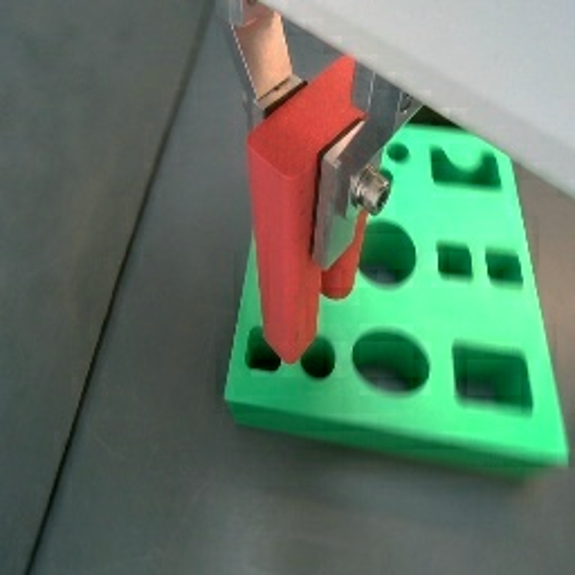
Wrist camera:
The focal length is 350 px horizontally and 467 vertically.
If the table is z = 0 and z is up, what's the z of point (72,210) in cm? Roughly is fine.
5
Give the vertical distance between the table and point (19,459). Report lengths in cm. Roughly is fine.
3
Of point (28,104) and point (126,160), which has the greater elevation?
point (28,104)
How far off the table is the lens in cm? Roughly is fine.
29
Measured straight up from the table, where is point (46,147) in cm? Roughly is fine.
8
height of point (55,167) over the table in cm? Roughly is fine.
7
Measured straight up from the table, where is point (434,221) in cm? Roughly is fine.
5
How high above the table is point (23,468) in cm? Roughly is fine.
3
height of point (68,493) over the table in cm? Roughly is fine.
0
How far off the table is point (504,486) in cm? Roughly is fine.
0
